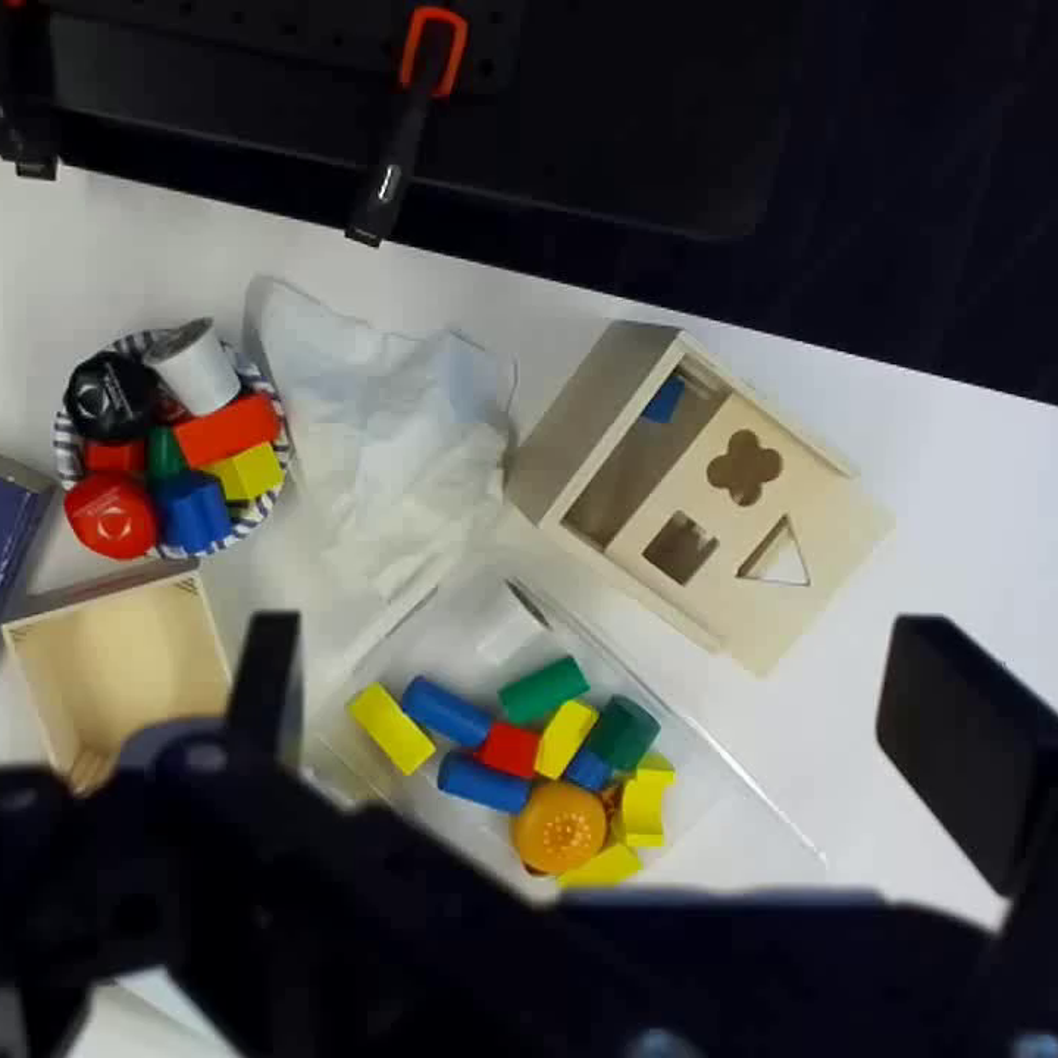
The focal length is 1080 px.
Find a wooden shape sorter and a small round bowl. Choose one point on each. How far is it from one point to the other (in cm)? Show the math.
Wooden shape sorter: at (688, 487), depth ≈ 65.4 cm
Small round bowl: at (69, 453), depth ≈ 67.0 cm
Gap across the image ≈ 38.0 cm
Depth gap = 67.0 - 65.4 = 1.6 cm
Distance = √(gap across the image² + depth gap²) = √(38.0² + 1.6²) = 38.0 cm
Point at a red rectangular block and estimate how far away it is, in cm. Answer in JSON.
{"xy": [229, 431], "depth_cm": 66.4}
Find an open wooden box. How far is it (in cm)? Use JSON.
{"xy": [121, 663], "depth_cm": 74.7}
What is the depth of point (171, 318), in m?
0.719
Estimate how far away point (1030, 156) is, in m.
1.547
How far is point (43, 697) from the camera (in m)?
0.714
